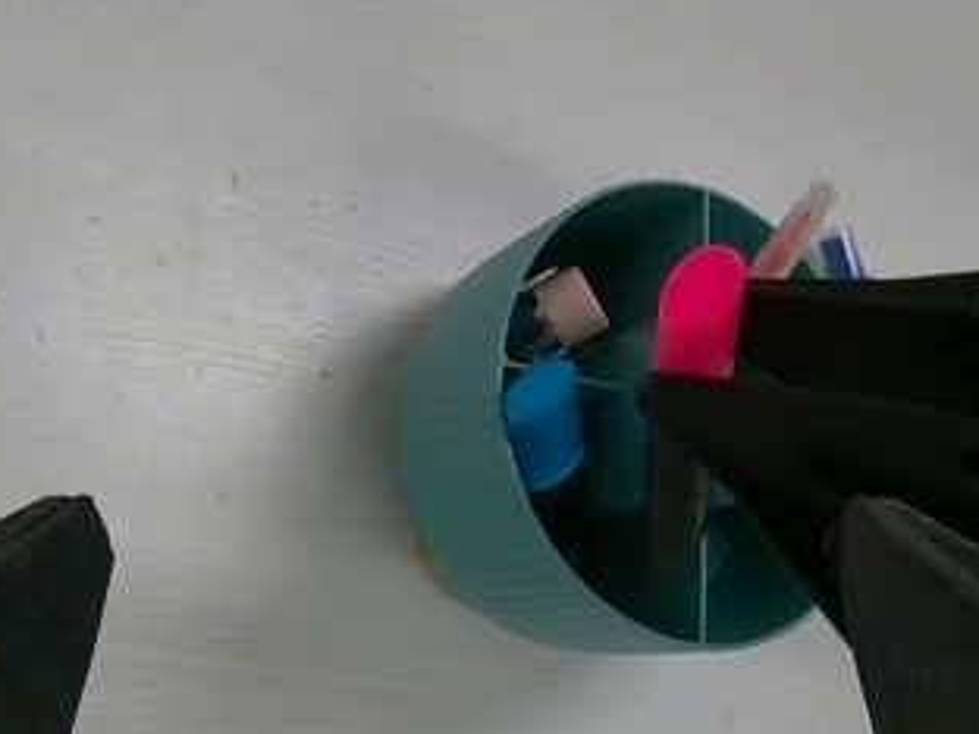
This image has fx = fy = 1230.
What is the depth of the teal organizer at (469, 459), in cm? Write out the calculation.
Physical span ≈ 14.0 cm
Edges: (571, 211), (615, 652)
Span in the image = √((615 - 571)² + (652 - 211)²) = 443 px
Distance = focal length × physical span / span in the image = 1230 × 14.0 / 443 = 38.9 cm
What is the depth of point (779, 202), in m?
0.551
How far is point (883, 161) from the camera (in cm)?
59.4
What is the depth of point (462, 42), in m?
0.481
